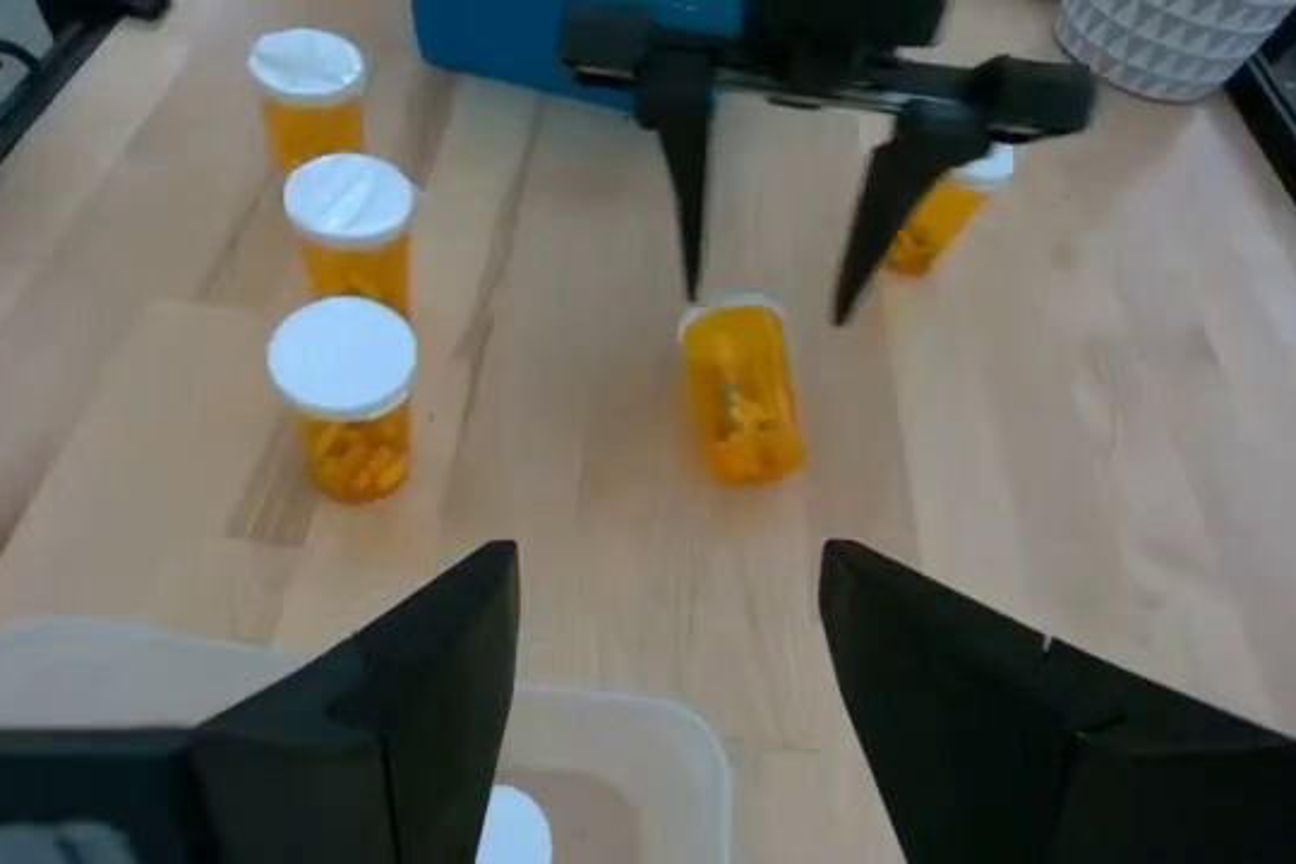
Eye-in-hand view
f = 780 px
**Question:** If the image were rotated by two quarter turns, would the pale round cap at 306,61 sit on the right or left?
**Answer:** right

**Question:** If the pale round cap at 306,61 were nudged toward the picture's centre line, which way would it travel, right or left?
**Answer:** right

